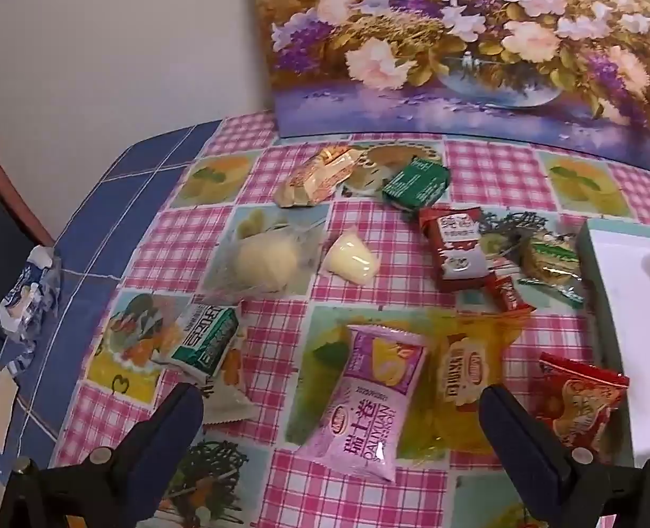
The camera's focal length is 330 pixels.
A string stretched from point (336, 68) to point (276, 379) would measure 379 mm.
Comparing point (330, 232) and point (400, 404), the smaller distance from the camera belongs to point (400, 404).
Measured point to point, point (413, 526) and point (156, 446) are 177 mm apart.
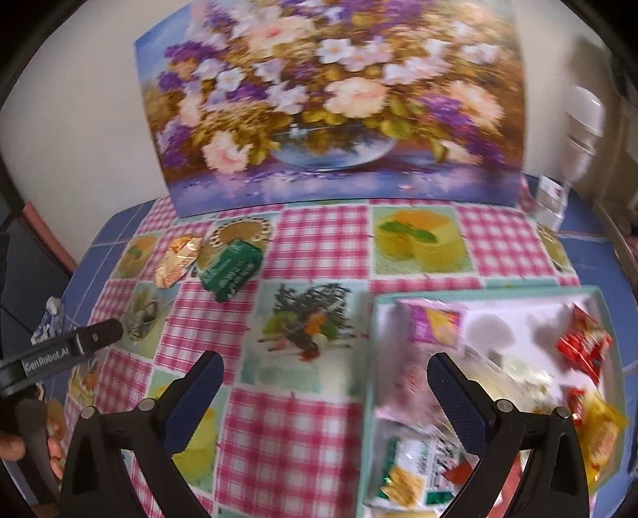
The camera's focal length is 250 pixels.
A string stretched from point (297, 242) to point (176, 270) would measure 175 mm.
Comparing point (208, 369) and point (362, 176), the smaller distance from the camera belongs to point (208, 369).
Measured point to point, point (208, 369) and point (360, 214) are 276 mm apart.
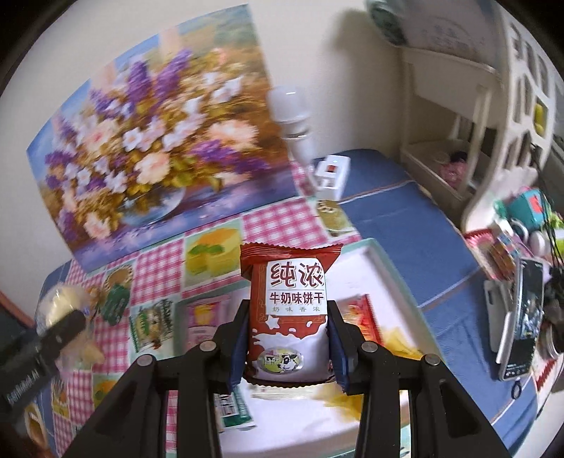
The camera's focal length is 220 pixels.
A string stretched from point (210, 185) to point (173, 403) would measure 357 mm.
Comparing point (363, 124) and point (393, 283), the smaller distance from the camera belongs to point (393, 283).
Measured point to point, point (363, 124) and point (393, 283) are 395 mm apart.
